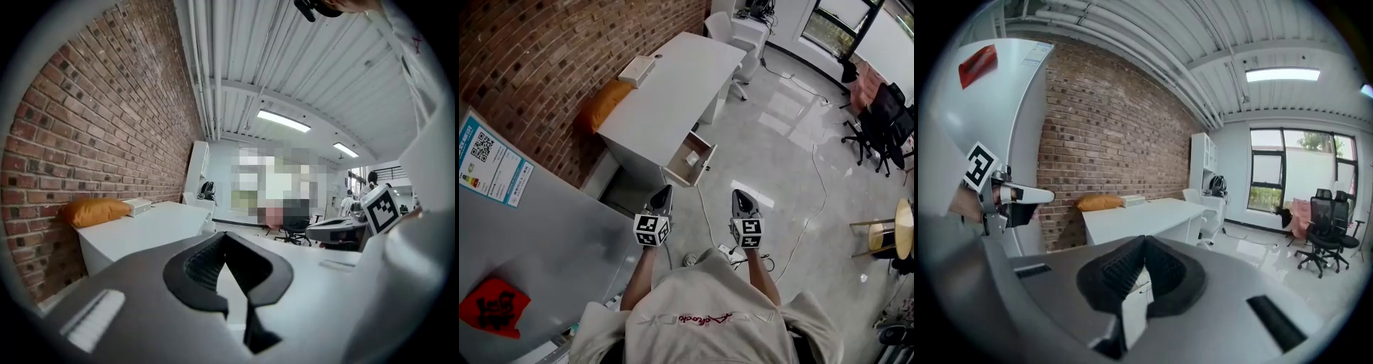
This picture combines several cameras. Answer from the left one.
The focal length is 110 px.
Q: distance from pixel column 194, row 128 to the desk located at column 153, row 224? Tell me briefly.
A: My estimate is 2.03 meters.
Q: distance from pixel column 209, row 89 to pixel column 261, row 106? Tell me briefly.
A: Around 1.20 meters, point to point.
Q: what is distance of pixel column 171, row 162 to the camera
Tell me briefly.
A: 1.38 meters or so.
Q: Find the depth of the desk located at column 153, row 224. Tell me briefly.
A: Somewhere near 0.58 meters.
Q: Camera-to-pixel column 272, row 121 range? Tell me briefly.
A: The camera is 2.45 meters from pixel column 272, row 121.
